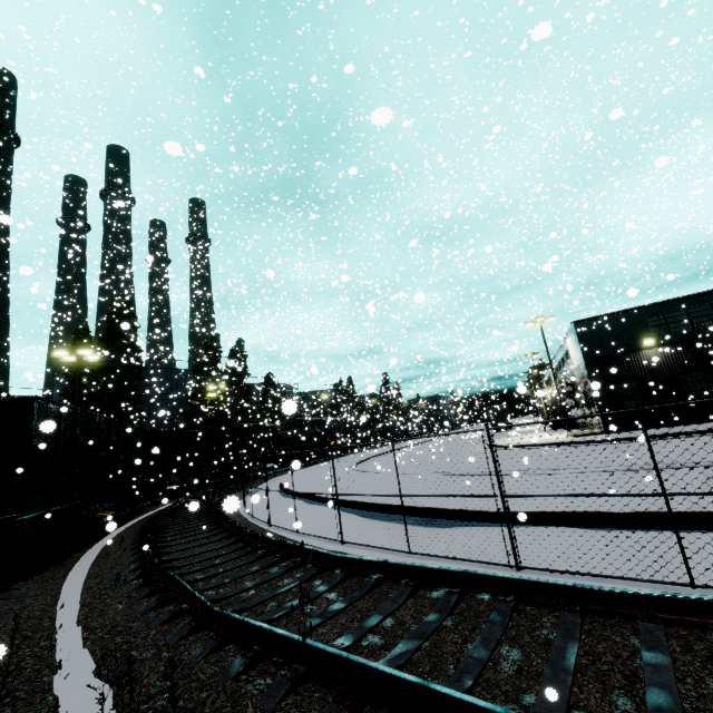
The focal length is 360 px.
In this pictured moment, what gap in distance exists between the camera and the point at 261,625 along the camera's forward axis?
13.0 ft

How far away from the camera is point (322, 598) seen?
5.09 metres

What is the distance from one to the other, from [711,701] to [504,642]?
1494 millimetres

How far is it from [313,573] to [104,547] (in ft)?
30.9

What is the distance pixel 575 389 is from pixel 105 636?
3617 cm

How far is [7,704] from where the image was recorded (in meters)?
3.72

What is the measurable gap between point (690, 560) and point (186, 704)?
6.33m

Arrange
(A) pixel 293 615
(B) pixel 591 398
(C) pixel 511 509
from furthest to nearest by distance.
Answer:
(B) pixel 591 398 > (C) pixel 511 509 > (A) pixel 293 615

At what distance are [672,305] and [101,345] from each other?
156 feet

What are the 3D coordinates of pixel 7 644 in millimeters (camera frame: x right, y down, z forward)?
(-5017, 4137, 5121)

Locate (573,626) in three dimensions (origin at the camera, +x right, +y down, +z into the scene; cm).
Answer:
(212, 265, 350)

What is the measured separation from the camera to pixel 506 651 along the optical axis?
11.0 feet

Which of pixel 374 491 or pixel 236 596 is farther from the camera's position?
pixel 374 491

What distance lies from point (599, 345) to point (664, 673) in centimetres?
2630

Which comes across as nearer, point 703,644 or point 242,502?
point 703,644

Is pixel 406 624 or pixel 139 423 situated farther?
pixel 139 423

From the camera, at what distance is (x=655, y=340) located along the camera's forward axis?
23.3m

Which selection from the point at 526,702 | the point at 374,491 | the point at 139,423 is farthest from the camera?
the point at 139,423

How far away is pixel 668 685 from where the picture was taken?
8.74 feet

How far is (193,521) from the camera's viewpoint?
43.0 feet

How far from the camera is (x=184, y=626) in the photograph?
464 cm

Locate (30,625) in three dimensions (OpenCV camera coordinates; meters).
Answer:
(-5.28, 4.36, 5.78)

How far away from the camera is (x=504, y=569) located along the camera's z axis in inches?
213
